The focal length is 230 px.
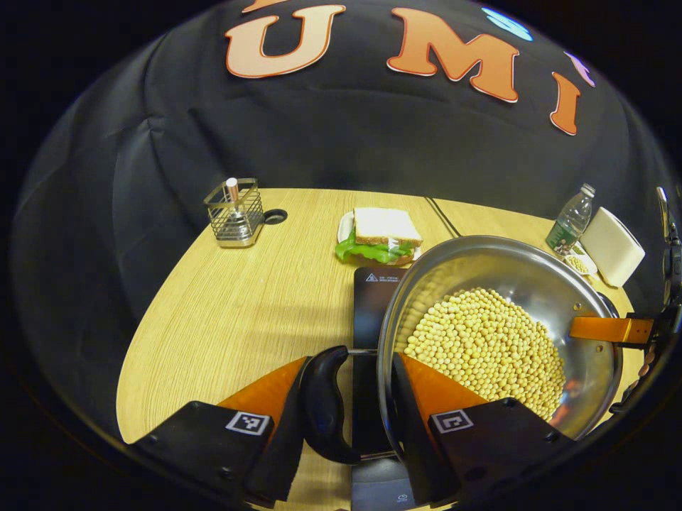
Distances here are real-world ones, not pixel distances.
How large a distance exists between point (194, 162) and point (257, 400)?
71.3 cm

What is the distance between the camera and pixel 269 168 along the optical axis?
21.44 inches

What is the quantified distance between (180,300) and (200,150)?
1.645ft

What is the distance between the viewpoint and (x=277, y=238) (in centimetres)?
41.1

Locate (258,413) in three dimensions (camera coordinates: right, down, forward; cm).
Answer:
(-3.3, 7.1, 6.5)

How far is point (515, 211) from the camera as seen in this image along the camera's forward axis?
1.773ft

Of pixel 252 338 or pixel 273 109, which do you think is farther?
pixel 273 109

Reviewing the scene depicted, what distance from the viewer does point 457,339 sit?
15.4 centimetres

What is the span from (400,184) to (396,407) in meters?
0.56

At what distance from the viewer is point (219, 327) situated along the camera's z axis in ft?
0.84

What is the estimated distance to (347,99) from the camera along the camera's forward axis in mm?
390

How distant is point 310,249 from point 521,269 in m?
0.31

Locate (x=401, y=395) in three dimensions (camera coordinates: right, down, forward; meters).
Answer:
(0.026, 0.069, 0.078)

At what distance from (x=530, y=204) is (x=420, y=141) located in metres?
0.43

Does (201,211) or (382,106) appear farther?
(201,211)

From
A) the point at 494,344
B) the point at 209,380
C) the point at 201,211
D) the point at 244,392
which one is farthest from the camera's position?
the point at 201,211

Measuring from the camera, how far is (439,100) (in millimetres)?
356

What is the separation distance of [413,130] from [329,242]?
1.154 ft

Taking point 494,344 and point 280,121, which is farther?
point 280,121

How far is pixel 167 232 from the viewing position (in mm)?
561

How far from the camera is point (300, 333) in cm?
25.6

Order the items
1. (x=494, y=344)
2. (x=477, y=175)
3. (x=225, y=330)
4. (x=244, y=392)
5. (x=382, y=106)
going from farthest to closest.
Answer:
(x=477, y=175)
(x=382, y=106)
(x=225, y=330)
(x=494, y=344)
(x=244, y=392)

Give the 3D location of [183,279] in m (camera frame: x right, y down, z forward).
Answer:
(-0.270, 0.046, 0.320)
